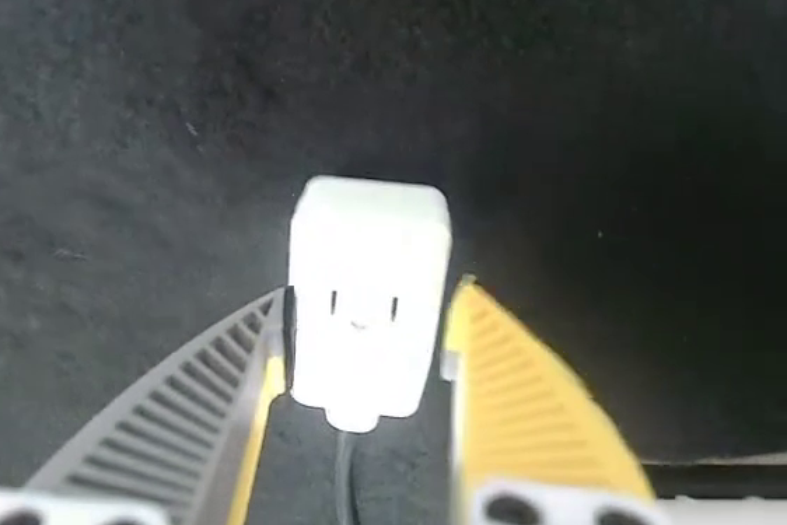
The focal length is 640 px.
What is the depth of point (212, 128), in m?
0.146
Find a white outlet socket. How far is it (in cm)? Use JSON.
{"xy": [367, 289], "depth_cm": 11.9}
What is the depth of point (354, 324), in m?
0.122
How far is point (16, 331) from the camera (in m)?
0.168
